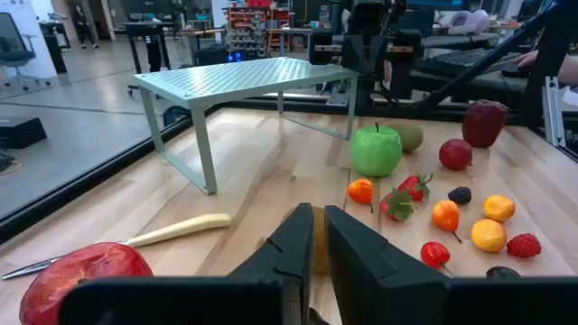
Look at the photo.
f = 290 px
### What's the along-axis gap between the gripper tips and the strawberry at 525,247?
10.4 cm

### Lateral shift needed to align the end effector with the strawberry at 525,247?
right: 18.1 cm

### Say whether the green apple at 376,143 is less than 20 cm from the pincer tips. Yes or no?
no

### How far is the dark berry at 461,195 from me, looking through this camera?
29.9 cm

### My fingers vs the dark berry at 461,195: how far apart, left to right?
right: 16.4 cm

